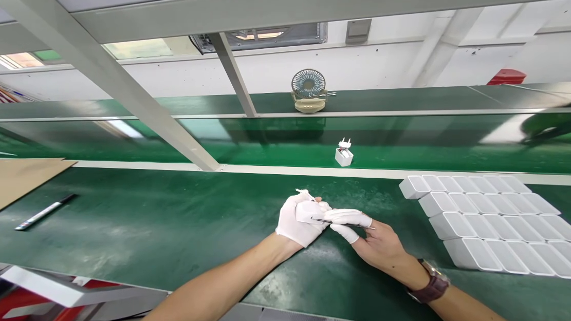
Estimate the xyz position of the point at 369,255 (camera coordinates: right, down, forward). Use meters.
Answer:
(0.121, 0.181, 0.217)

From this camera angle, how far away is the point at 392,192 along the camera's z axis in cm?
39.9

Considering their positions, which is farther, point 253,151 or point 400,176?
point 253,151

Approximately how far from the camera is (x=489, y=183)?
0.327 meters

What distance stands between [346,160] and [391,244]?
0.307 meters

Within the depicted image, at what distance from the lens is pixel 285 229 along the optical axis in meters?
0.298

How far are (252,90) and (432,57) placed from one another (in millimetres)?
2082

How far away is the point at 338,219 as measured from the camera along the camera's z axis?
0.809 ft

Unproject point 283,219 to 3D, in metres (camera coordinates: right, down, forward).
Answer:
(-0.004, 0.152, 0.308)

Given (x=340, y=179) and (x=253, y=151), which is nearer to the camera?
(x=340, y=179)

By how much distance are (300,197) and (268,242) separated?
121mm

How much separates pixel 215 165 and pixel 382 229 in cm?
51.0

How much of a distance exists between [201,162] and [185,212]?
0.185 metres

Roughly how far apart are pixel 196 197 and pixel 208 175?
0.102m

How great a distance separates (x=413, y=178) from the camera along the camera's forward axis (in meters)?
0.365

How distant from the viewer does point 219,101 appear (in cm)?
116.2

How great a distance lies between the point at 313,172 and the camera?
496mm

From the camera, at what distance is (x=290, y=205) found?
0.325m

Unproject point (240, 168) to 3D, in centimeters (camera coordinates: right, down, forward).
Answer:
(-14.7, 3.8, 54.6)

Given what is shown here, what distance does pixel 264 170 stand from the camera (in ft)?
1.724
